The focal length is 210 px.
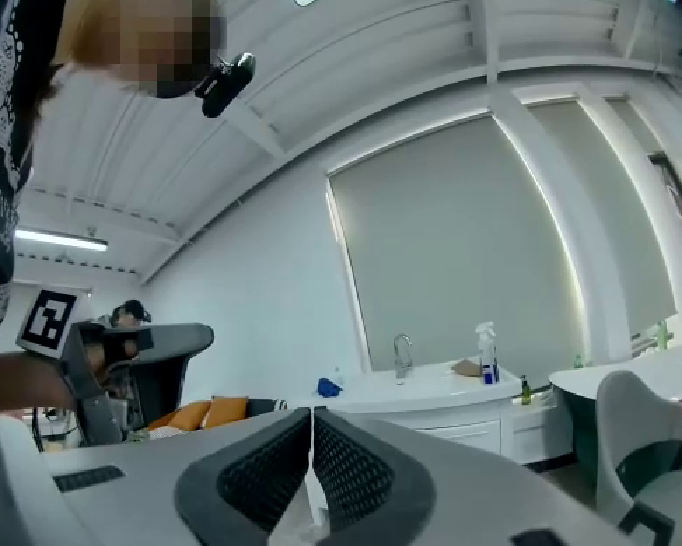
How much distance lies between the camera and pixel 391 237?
1.573 metres

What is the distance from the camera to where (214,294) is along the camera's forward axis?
2015 millimetres

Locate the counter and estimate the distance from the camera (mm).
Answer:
(426,389), 965 mm

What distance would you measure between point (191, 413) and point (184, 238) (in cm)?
214.4

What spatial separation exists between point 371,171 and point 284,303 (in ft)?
4.368

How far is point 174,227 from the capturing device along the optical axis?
7.622 feet

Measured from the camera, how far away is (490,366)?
26.61 inches

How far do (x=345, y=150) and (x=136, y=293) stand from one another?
162.23 inches

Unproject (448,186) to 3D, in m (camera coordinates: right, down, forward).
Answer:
(0.806, -0.653, 1.486)

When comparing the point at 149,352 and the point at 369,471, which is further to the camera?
the point at 149,352

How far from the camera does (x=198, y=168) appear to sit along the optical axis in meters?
1.725

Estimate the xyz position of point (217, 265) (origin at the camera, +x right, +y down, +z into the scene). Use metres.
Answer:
(-1.353, -0.116, 2.090)

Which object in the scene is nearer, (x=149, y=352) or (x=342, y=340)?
(x=149, y=352)

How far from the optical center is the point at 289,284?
1.645 meters

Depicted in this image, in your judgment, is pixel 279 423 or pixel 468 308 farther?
pixel 468 308

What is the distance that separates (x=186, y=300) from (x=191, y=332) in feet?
9.087

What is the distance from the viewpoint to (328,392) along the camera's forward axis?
3.335ft

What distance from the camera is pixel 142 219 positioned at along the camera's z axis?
1.912 m
